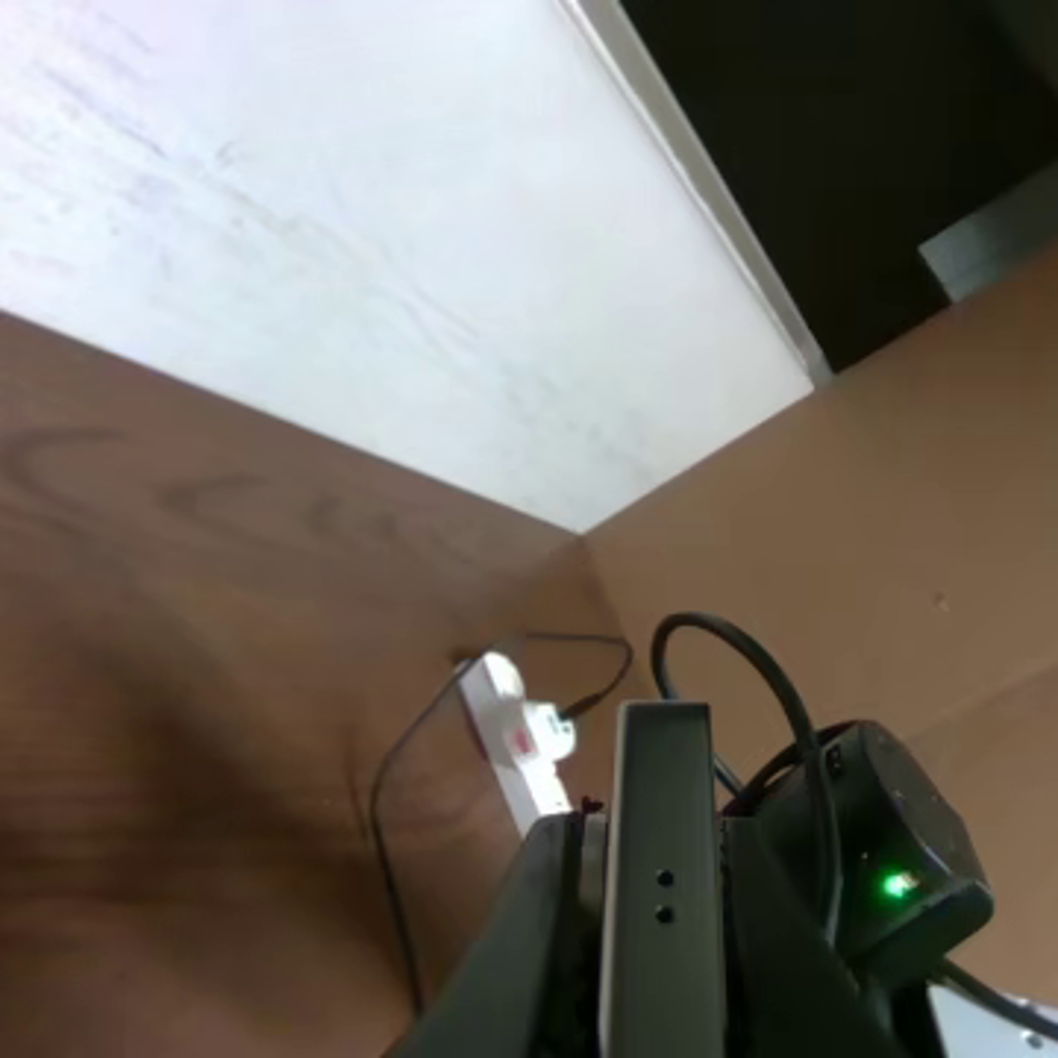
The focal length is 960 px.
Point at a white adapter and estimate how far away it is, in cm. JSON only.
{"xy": [527, 736], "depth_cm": 75.5}
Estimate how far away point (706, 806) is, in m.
0.087
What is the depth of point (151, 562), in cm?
54.5
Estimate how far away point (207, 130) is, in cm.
50.4
